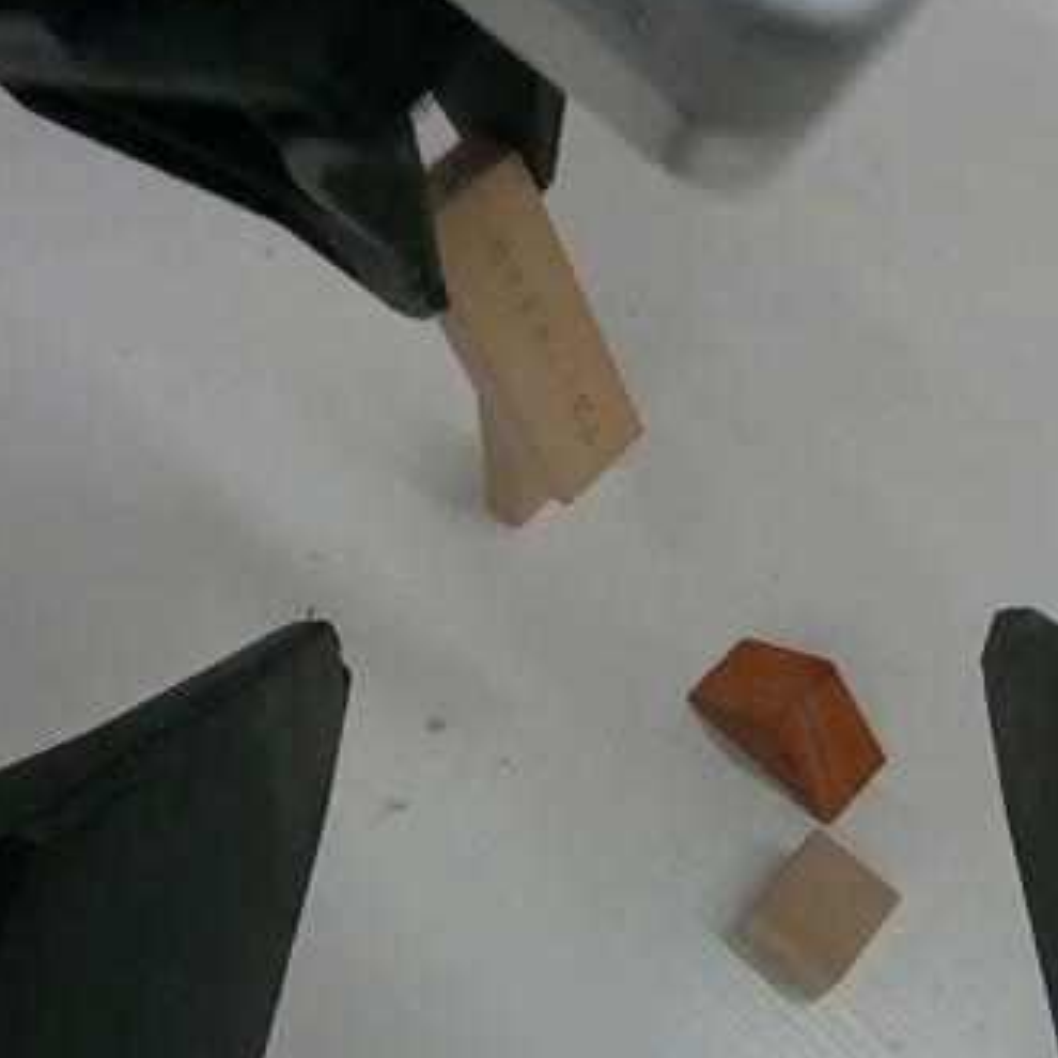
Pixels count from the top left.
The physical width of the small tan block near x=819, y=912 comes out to 3.0 centimetres.
